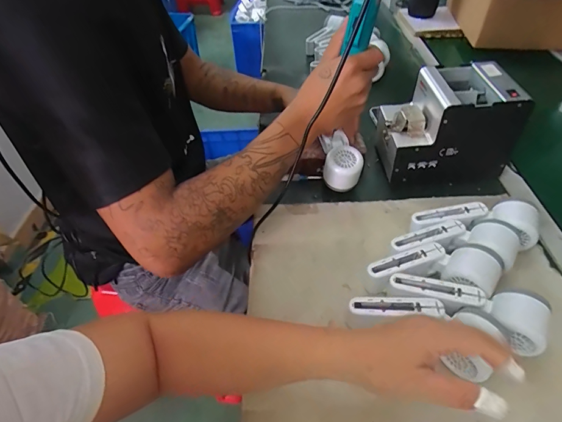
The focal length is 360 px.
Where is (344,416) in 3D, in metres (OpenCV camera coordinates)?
(0.065, 0.208, 0.368)

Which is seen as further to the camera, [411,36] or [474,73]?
[411,36]

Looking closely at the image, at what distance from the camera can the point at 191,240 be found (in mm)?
426

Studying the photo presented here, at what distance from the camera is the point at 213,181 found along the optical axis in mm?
435

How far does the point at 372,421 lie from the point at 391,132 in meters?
0.412

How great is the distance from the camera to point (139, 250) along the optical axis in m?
0.419

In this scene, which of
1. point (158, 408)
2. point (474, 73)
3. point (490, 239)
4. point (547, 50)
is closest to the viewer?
point (490, 239)

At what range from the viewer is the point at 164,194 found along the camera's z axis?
40.7cm

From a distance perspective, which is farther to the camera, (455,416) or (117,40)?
(117,40)

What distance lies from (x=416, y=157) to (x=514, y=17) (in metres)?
0.587

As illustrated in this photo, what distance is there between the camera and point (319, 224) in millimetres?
555

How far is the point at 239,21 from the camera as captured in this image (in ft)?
7.177

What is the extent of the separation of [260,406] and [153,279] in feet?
1.245

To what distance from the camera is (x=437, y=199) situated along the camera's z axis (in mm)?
581

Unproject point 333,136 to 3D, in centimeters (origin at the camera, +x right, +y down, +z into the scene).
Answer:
(8.5, -12.2, 59.3)

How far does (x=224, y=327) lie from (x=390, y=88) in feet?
2.756

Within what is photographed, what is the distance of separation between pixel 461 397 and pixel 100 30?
52.9 centimetres

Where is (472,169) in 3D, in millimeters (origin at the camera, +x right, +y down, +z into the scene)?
(304, -65, 577)

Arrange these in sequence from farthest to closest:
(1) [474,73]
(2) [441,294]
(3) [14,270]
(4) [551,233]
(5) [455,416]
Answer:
1. (3) [14,270]
2. (1) [474,73]
3. (4) [551,233]
4. (2) [441,294]
5. (5) [455,416]

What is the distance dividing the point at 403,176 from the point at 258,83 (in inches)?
12.97

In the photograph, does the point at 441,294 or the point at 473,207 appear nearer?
the point at 441,294

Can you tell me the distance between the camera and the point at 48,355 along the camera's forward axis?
0.245 m

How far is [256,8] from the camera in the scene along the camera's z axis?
2287 millimetres
